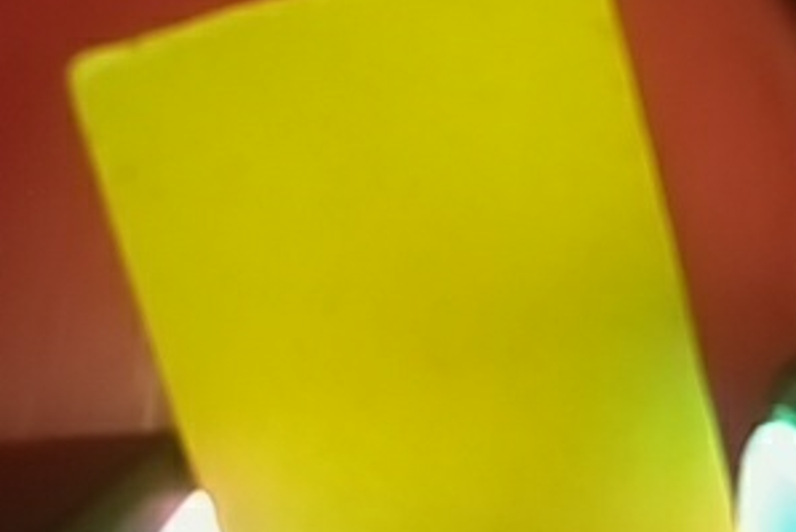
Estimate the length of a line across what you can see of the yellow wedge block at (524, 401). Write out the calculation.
Physical size ≈ 3.3 cm
Opposite edges: (206, 490), (698, 353)
Apparent size = √((698 - 206)² + (490 - 353)²) = 511 px
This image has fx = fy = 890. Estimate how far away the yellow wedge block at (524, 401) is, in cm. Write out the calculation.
Depth = focal length · physical size / apparent size = 890 · 3.3 / 511 = 5.7 cm
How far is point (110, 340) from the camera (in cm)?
6.7
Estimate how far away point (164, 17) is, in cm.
7.4
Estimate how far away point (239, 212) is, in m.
0.055
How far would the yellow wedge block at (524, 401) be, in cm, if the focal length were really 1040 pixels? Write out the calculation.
Depth = focal length · physical size / apparent size = 1040 · 3.3 / 511 = 6.7 cm
